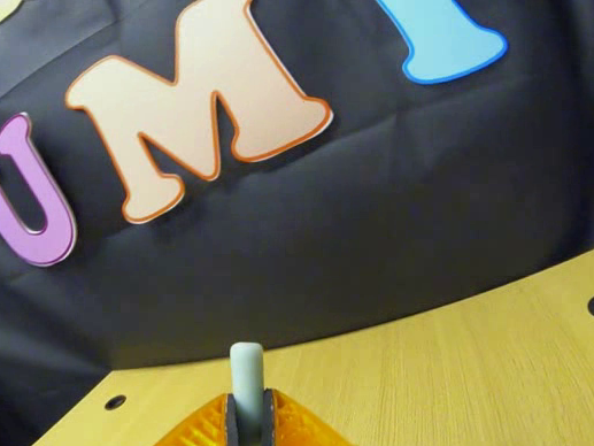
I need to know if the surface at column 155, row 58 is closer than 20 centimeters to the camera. no
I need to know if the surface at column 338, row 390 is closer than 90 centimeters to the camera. yes
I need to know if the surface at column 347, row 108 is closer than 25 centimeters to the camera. no
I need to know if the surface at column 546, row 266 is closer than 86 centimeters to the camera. yes
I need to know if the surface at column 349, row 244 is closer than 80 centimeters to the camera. yes
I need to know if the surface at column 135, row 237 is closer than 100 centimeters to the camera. yes
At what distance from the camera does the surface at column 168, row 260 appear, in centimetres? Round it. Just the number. 58
